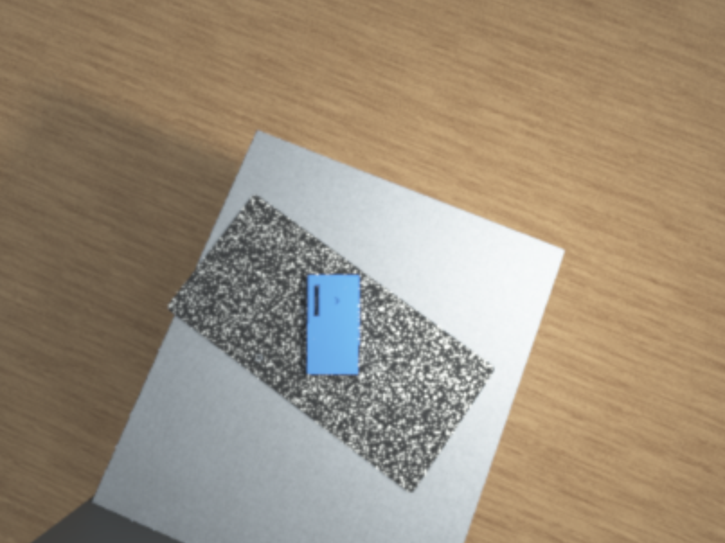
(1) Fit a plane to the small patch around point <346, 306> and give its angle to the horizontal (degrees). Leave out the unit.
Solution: 1
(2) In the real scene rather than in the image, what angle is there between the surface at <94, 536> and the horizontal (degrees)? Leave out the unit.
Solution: 90
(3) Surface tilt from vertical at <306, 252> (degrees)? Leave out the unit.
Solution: 90
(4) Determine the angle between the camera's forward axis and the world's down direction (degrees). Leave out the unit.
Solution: 7
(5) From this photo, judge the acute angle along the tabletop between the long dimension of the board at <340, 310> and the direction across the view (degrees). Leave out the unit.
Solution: 90
